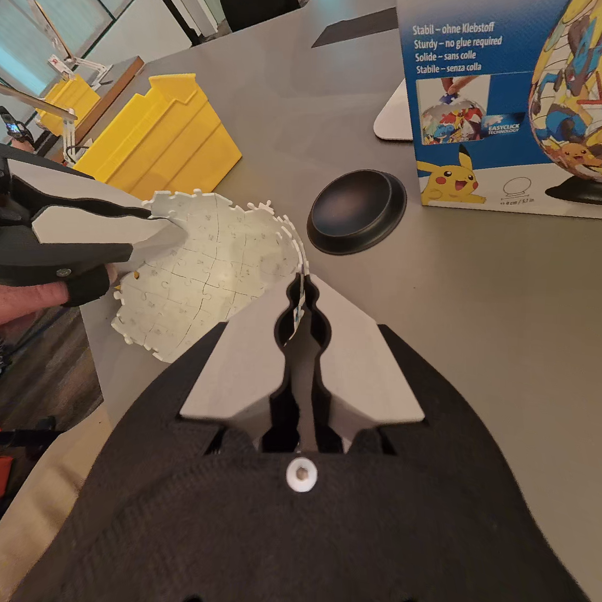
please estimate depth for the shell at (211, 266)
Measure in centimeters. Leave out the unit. 21.9
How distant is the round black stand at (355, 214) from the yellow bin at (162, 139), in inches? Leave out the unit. 10.1
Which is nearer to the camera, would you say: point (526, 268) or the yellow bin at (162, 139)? point (526, 268)
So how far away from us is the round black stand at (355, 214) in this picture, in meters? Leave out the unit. 0.212
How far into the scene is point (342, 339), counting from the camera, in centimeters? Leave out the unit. 8.8
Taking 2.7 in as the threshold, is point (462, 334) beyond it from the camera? Yes.
